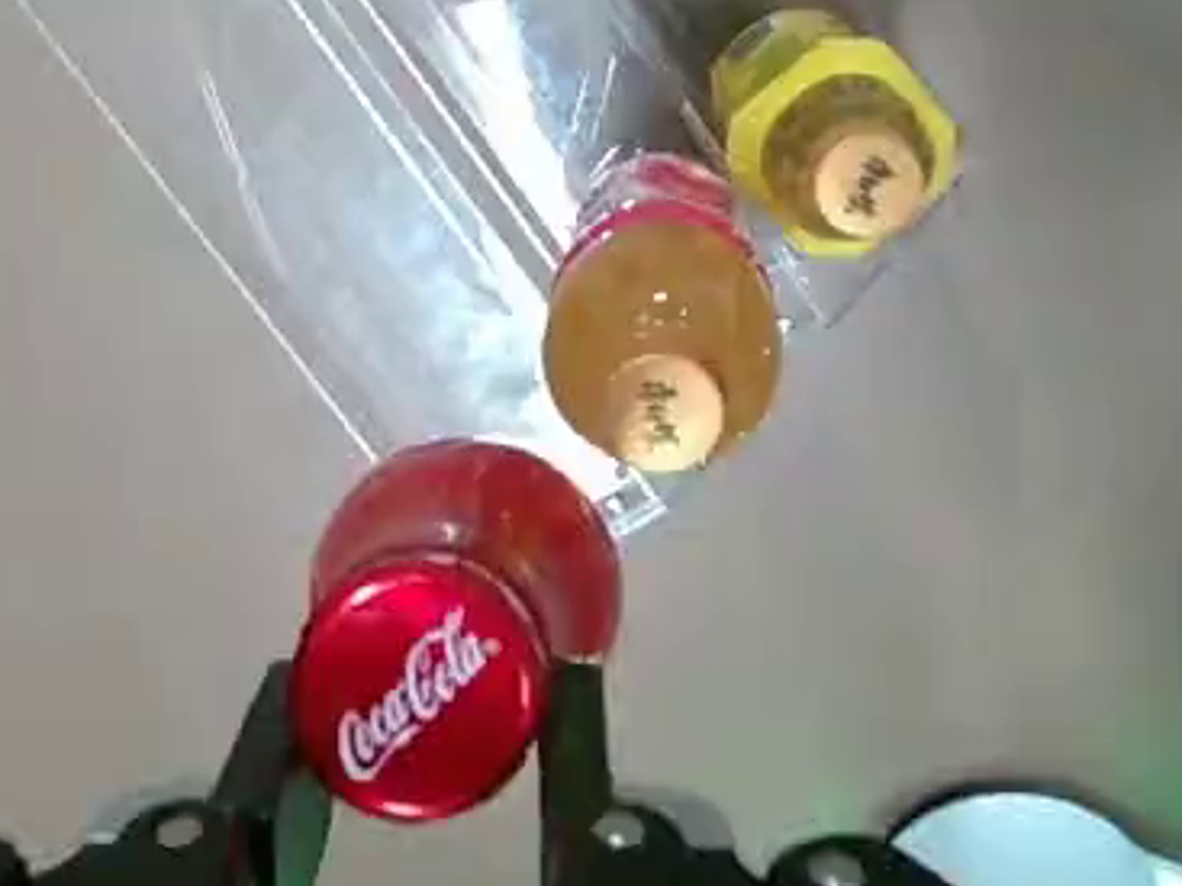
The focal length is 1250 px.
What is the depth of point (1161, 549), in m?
0.588
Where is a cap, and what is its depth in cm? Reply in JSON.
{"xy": [423, 665], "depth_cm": 13.3}
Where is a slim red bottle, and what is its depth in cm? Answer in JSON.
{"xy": [468, 568], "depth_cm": 13.5}
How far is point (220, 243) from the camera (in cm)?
44.3
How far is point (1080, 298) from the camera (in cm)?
55.6
